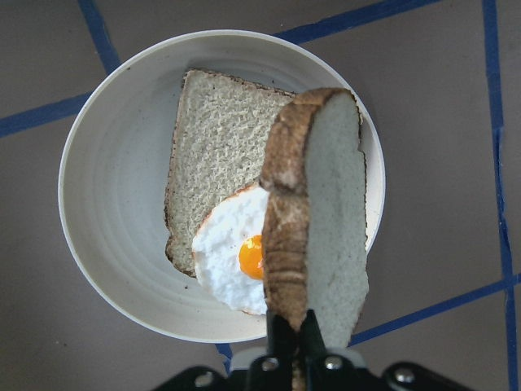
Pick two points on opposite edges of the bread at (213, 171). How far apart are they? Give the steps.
Real size ≈ 12.8 cm
Edges: (184, 272), (241, 79)
Size in the image = √((241 - 184)² + (272 - 79)²) = 201 px
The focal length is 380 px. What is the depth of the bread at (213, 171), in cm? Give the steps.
Distance from the camera = focal length × real size / size in the image = 380 × 12.8 / 201 = 24.2 cm
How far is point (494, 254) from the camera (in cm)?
31.1
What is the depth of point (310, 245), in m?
0.148
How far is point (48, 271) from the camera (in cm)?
25.4
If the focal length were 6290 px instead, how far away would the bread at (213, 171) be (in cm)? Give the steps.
Distance from the camera = focal length × real size / size in the image = 6290 × 12.8 / 201 = 400.6 cm
